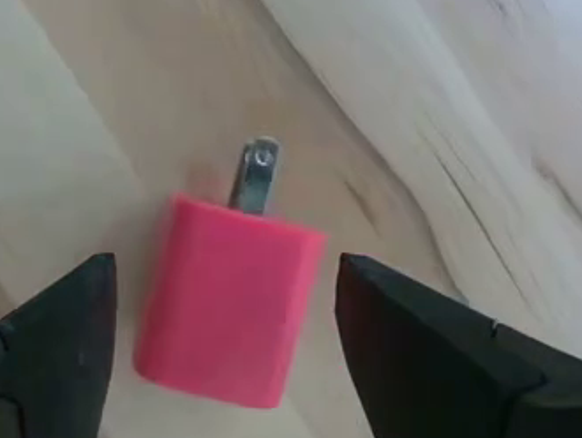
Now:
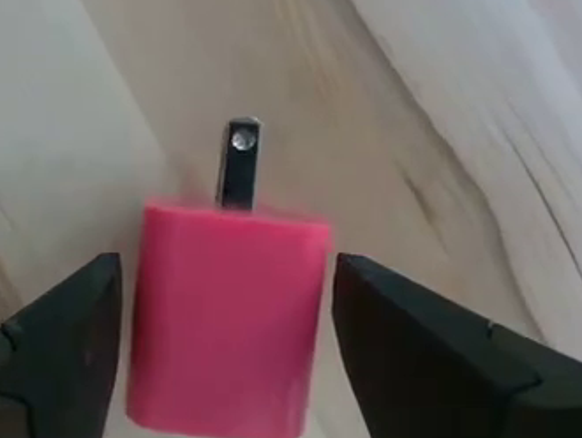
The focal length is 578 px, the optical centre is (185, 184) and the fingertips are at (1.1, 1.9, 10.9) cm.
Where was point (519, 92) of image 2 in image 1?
[435, 109]
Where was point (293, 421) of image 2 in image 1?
[275, 390]
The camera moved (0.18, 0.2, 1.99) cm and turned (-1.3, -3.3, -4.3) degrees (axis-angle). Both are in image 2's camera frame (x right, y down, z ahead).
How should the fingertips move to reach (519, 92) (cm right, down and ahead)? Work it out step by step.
Match in image 1: (435, 109)
Lens distortion: small
Corrected for the turn = (435, 109) rotated by (1.3, 3.3, 4.3) degrees = (482, 114)
Parallax in x = 482 - 519 = -37 px
Pixels from centre = 482 - 185 = 297 px
Depth = (focal length * move right - pixels from centre * move ahead) / parallax = (578 * 0.18 - 297 * 1.99) / (-37) = (104.04 - 591.03) / (-37) = -486.99 / (-37) = 13.2 cm
Right of the camera = (x - centre x) * depth / focal length = (519 - 185) * 13.2 / 578 = 7.6 cm
Down from the camera = (y - centre y) * depth / focal length = (92 - 184) * 13.2 / 578 = -2.1 cm
Offset = (right, down, depth) - fingertips = (7.6, -2.1, 13.2) - (1.1, 1.9, 10.9) = (6.5, -4.0, 2.3) cm
Would closing now pinch that exact spot? no
